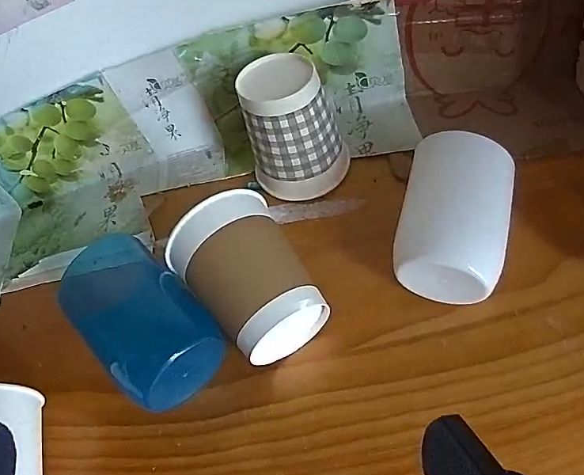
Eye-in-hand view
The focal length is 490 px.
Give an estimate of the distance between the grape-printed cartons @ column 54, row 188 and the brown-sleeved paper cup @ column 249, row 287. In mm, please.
265 mm
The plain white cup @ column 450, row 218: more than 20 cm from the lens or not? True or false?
true
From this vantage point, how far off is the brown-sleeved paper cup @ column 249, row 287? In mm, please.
252 mm
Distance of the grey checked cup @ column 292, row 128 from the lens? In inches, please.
11.8 in
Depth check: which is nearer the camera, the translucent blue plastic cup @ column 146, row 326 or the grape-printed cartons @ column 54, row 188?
the translucent blue plastic cup
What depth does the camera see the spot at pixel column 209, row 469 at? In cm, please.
25.2 cm
